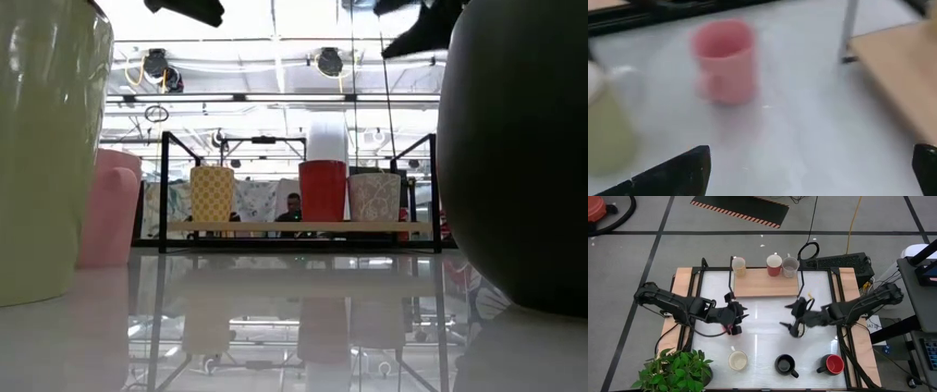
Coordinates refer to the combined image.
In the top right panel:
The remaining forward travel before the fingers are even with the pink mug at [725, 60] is 9.6 inches.
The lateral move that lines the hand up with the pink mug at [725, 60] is 3.2 inches to the left.
